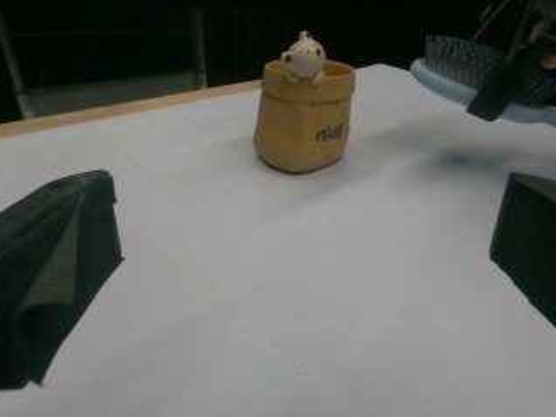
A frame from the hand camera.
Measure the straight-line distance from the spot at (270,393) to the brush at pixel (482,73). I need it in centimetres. roughly 29.4 cm
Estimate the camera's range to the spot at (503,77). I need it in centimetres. roughly 26.7 cm
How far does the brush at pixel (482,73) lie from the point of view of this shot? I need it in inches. roughly 12.0 in
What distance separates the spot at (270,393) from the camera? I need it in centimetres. roughly 15.2 cm
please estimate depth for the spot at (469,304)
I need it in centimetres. roughly 19.8 cm
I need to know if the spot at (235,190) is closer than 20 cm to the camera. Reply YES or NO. NO
